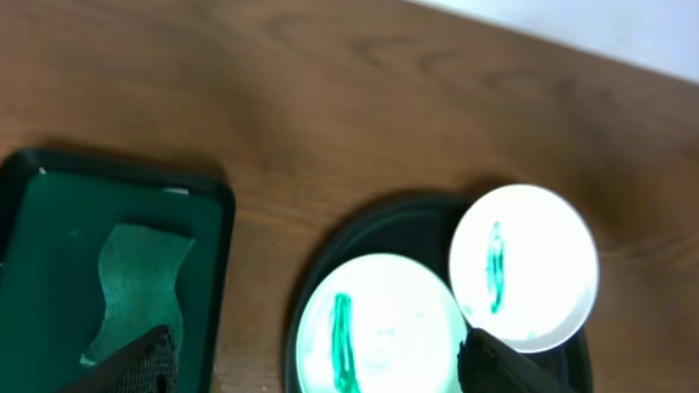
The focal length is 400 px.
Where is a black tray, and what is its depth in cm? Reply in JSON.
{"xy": [407, 227], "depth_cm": 45.0}
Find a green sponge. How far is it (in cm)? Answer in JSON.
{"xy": [143, 252], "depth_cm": 33.5}
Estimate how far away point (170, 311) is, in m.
0.333
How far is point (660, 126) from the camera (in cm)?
65.6
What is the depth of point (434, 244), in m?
0.457
